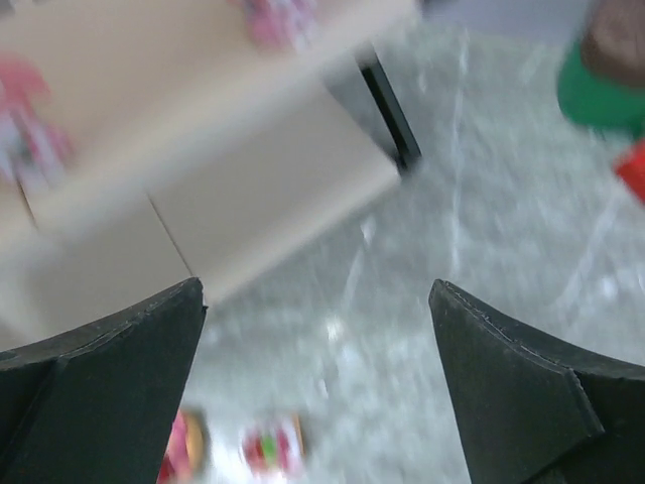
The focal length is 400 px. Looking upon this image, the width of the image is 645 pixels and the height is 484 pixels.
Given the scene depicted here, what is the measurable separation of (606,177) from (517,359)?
0.418 meters

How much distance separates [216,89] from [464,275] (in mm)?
289

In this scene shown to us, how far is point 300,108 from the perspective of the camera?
44.3cm

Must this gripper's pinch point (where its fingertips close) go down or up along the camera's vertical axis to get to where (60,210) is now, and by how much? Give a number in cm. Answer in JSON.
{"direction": "up", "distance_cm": 3.3}

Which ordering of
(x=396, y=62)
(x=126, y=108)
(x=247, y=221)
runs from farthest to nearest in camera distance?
(x=396, y=62) → (x=247, y=221) → (x=126, y=108)

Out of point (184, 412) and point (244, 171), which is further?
point (244, 171)

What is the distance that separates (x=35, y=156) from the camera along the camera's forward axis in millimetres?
197

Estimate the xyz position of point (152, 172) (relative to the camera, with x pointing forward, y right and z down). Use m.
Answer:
(0.199, -0.090, -0.034)

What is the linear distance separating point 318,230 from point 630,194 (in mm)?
318

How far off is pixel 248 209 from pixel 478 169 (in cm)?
24.8

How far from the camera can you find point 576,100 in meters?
0.402

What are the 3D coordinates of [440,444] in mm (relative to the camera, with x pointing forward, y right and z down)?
(342, 96, 178)

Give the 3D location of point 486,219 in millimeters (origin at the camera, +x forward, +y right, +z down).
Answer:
(404, 160, -21)

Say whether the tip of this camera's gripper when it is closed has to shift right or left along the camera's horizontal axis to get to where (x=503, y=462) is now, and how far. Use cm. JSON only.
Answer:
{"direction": "right", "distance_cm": 4.4}

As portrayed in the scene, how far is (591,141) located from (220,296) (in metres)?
0.421

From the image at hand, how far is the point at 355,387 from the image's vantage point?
1.197 ft

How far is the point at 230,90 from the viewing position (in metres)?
0.200

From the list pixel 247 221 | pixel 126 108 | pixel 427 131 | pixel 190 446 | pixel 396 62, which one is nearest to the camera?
pixel 126 108

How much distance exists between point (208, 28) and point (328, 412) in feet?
1.040

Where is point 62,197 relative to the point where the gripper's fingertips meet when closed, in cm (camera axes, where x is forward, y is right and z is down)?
(3.9, -12.3, -3.9)

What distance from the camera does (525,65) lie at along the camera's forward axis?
0.461 metres

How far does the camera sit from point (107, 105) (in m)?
0.205

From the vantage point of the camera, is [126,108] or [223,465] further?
[223,465]

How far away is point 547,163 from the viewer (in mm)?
417

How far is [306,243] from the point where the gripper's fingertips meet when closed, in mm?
264

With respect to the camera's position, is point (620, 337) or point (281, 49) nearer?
point (281, 49)

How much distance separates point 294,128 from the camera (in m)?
0.435
